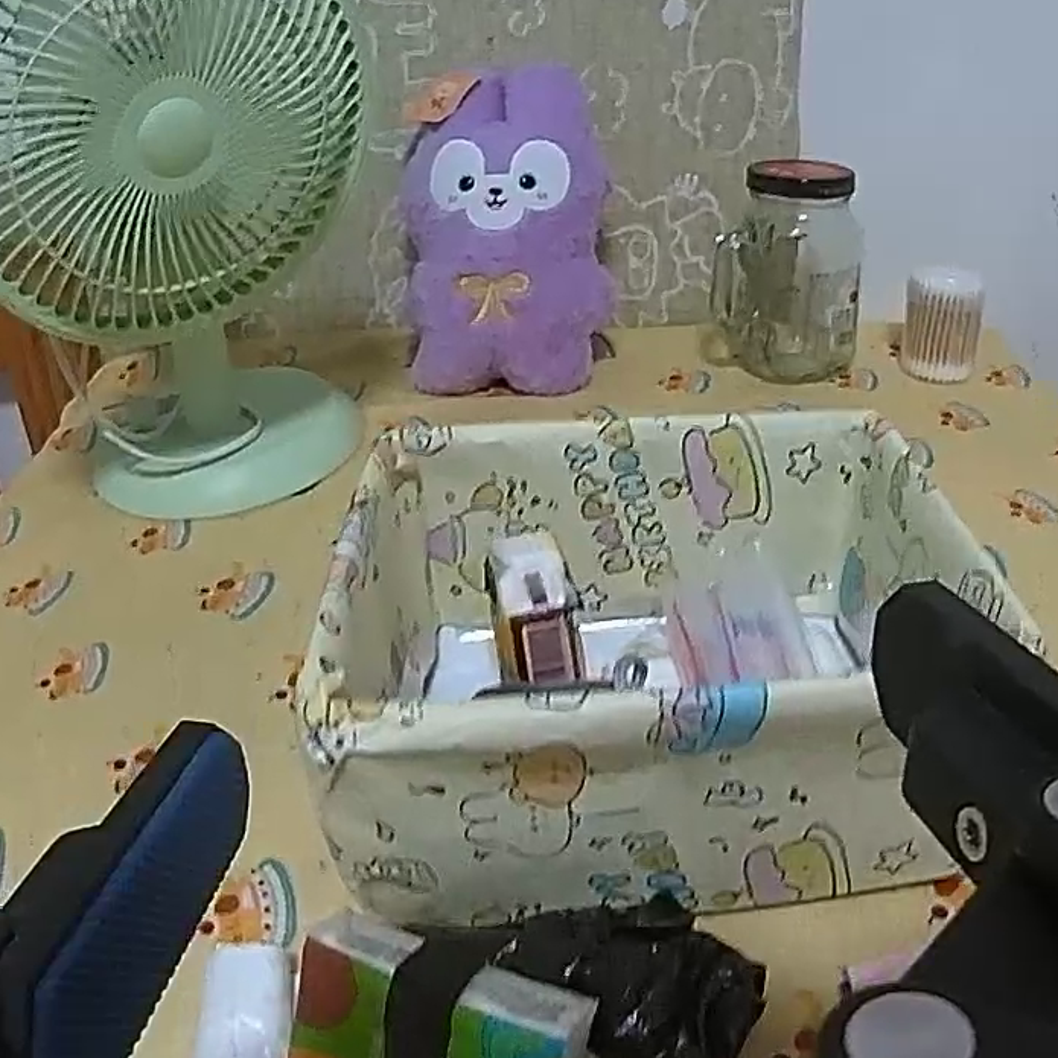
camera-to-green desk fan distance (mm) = 346
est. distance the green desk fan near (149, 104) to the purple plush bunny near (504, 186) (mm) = 269
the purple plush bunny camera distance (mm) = 580
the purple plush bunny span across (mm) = 122
